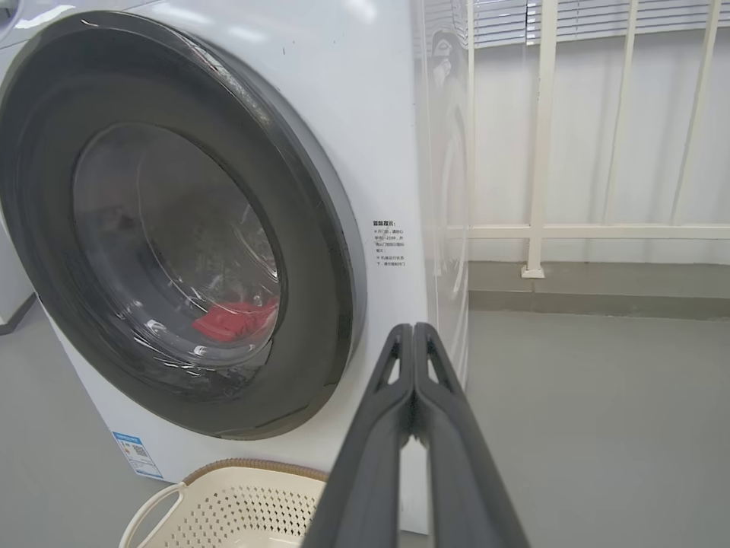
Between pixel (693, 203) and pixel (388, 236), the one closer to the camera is pixel (388, 236).
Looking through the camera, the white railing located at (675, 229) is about 973 mm away.
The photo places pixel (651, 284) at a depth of 1016 mm.
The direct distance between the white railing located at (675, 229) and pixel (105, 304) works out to 1326 mm.
